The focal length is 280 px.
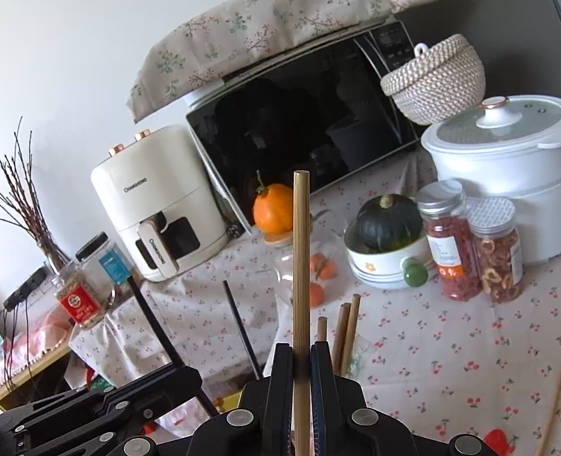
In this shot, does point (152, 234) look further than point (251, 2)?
Yes

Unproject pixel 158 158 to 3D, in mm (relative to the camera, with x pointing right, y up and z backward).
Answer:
(-243, 142, -621)

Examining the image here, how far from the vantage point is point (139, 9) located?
27.95 inches

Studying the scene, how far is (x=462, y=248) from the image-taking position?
341mm

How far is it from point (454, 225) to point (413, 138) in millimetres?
340

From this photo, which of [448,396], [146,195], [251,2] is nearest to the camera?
[448,396]

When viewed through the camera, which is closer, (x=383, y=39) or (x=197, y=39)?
(x=197, y=39)

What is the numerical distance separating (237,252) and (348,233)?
25.9 cm

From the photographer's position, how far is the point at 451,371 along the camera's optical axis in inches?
11.72

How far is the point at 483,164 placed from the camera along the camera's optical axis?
316 millimetres

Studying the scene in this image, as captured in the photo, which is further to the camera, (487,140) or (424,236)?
(424,236)

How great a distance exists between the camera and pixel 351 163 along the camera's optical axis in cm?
61.8

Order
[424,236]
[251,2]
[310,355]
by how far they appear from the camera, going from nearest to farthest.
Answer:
1. [310,355]
2. [424,236]
3. [251,2]

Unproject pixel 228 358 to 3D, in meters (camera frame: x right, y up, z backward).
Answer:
(-0.119, -0.286, -0.682)

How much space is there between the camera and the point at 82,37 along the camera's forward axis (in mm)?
699

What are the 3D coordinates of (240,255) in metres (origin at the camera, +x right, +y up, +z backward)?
(-0.082, -0.055, -0.677)

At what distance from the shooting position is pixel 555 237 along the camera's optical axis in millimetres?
310

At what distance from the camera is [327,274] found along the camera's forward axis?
55.8cm

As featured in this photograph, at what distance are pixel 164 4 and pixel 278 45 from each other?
1.616ft

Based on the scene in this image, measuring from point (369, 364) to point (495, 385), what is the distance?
15.8cm

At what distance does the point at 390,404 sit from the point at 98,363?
2.275 ft

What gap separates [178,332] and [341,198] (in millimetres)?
451

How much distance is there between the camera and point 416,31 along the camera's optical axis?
0.59 metres
